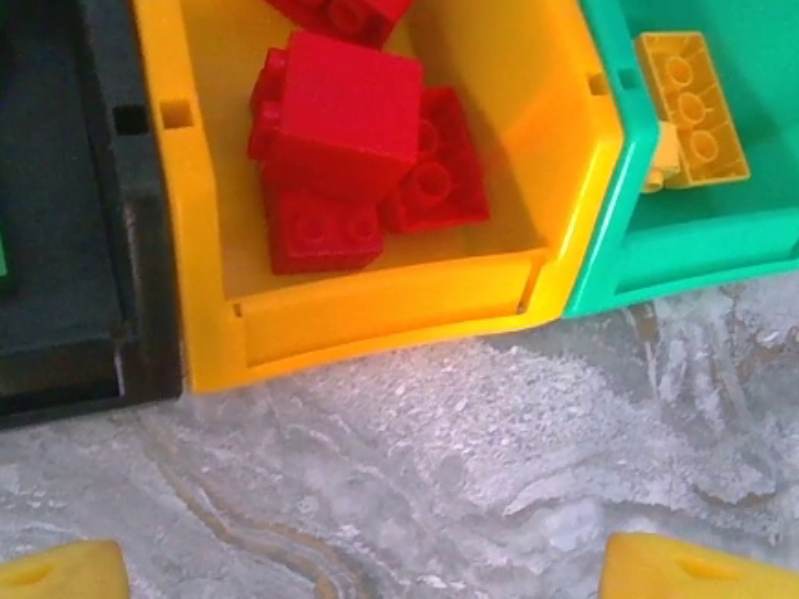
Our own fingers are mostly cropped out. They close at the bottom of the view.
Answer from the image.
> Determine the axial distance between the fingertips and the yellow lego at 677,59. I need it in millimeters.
Estimated 230 mm.
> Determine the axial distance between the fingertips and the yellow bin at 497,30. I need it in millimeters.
Estimated 170 mm.
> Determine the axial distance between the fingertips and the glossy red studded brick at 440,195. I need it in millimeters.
Estimated 160 mm.
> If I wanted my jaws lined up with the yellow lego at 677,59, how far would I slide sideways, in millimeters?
For the yellow lego at 677,59: 125 mm right.
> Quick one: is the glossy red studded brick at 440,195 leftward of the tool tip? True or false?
false
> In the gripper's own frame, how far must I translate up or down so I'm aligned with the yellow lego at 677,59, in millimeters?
Go 38 mm up.
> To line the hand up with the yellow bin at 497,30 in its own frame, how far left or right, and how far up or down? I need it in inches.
You'd move 1.7 in right and 2.1 in up.
